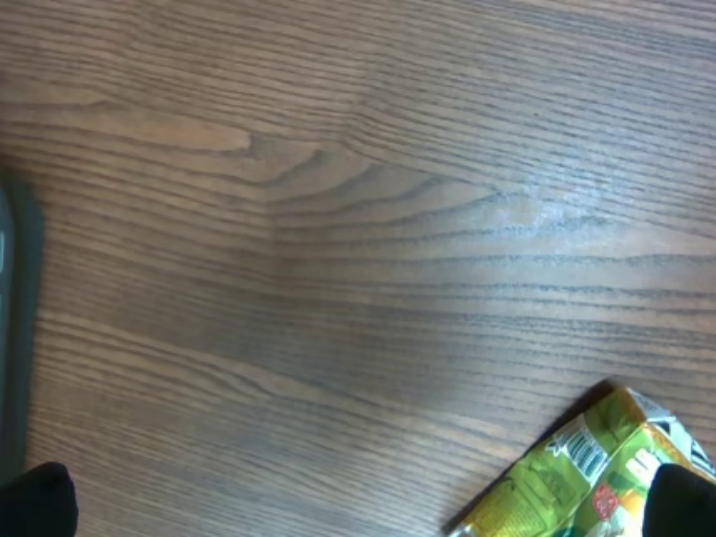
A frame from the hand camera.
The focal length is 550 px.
Relative to where the jaws point in the wrist view, the green packet at (581, 504) is 123 mm down.
By my estimate, the green packet at (581, 504) is 252 mm from the camera.
Compared with the jaws, the green packet at (581, 504) is off to the right.
